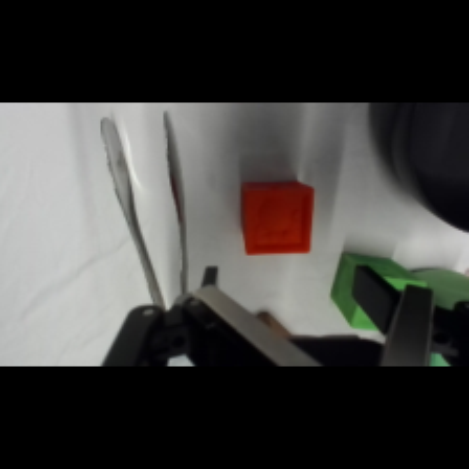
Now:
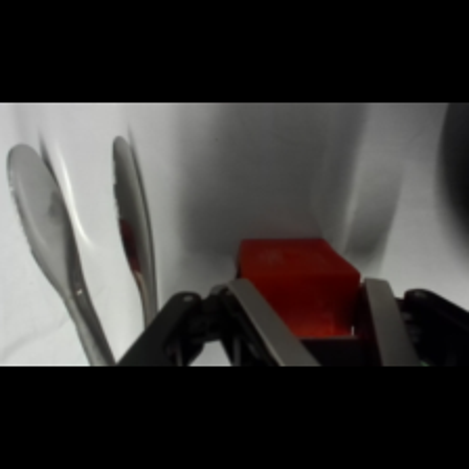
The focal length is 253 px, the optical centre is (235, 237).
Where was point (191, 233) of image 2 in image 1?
[209, 178]
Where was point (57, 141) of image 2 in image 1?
[122, 117]
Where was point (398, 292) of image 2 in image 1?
[351, 218]
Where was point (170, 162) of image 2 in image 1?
[195, 129]
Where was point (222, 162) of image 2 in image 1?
[229, 128]
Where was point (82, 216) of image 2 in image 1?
[136, 168]
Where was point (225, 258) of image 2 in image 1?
[232, 196]
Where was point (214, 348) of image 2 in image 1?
[225, 265]
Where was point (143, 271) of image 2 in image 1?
[179, 202]
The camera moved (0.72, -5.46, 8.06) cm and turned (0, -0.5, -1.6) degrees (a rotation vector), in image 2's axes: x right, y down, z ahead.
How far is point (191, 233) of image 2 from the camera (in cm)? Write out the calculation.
In image 1: (209, 178)
Lens distortion: small
With the camera's turn undone = (209, 178) rotated by (0, 0.5, 1.6) degrees = (213, 177)
Shift in y = 177 − 233 = -56 px
Pixels from centre = 177 − 237 = -60 px
Depth = (focal length × move down − pixels from centre × move ahead) / shift = (253 × (-5.46) − (-60) × 8.06) / (-56) = (-1381.38 − (-483.6)) / (-56) = -897.78 / (-56) = 16.0 cm
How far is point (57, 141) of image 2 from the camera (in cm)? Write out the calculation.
In image 1: (122, 117)
Lens distortion: small
With the camera's turn undone = (122, 117) rotated by (0, 0.5, 1.6) degrees = (128, 114)
Shift in x = 128 − 57 = 71 px
Pixels from centre = 128 − 235 = -107 px
Depth = (focal length × move right − pixels from centre × move ahead) / shift = (253 × 0.72 − (-107) × 8.06) / 71 = (182.16 − (-862.42)) / 71 = 1044.58 / 71 = 14.7 cm
